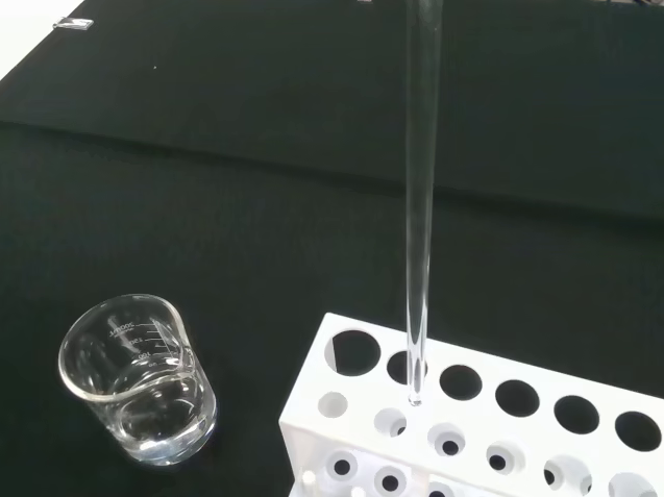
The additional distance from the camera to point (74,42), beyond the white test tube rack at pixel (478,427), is 44.5 centimeters.
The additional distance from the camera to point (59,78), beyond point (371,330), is 35.5 centimeters.
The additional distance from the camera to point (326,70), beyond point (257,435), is 26.8 centimeters.
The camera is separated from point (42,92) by 69.9 centimeters.
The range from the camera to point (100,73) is 71.4 centimeters.
